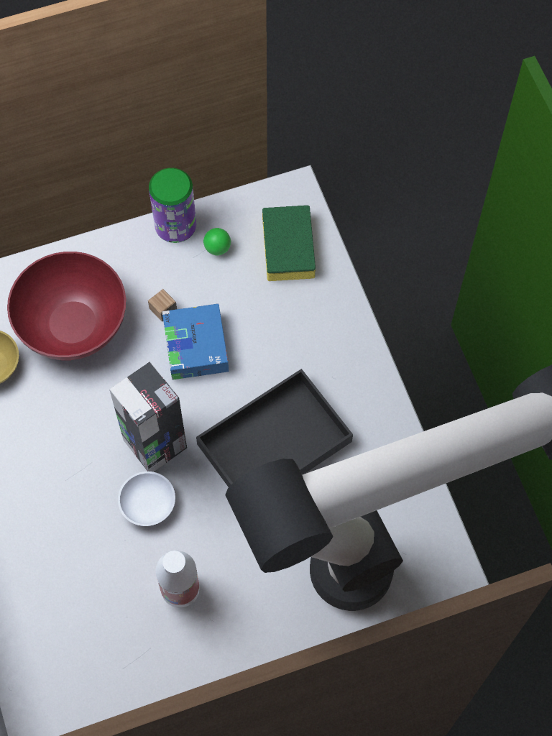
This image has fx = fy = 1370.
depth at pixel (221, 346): 6.7 ft
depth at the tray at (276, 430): 6.6 ft
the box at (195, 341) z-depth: 6.7 ft
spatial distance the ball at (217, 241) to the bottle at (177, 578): 1.8 ft
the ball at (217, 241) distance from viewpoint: 6.9 ft
